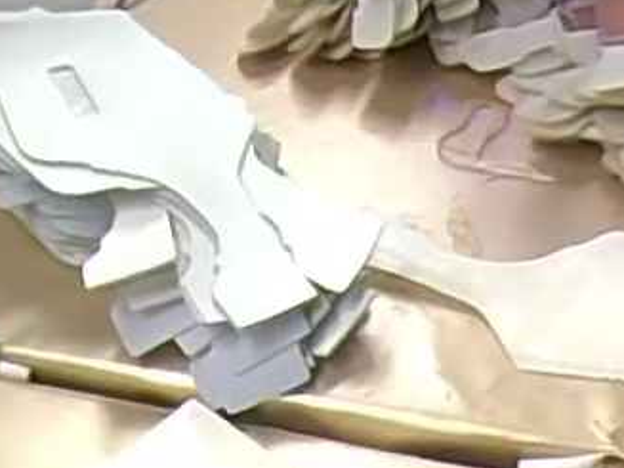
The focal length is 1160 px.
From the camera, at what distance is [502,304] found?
0.48 meters

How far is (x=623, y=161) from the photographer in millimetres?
528

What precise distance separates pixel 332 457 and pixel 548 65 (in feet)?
0.85

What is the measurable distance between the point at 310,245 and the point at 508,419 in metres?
0.11

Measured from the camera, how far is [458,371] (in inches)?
18.17

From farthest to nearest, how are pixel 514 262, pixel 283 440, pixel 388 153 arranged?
pixel 388 153, pixel 514 262, pixel 283 440

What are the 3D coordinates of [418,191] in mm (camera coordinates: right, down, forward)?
(50, -20, 545)

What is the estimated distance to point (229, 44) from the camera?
2.204ft

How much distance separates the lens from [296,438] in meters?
0.45

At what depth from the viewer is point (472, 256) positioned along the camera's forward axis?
19.95 inches

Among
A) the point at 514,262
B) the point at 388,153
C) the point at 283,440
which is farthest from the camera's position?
the point at 388,153

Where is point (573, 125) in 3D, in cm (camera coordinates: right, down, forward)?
(12.3, -5.2, 54.5)

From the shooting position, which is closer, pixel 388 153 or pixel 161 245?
pixel 161 245

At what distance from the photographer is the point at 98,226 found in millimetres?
498

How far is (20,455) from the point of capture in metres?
0.45

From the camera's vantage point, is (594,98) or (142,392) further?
(594,98)

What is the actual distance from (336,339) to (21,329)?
13.3cm

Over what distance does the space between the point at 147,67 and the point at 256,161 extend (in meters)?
0.07

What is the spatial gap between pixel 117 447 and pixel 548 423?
16.5 cm

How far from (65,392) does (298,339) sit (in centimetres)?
9.7

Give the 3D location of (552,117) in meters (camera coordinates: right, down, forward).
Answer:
(0.114, -0.055, 0.549)

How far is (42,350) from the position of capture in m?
0.48

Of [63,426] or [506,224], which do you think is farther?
[506,224]
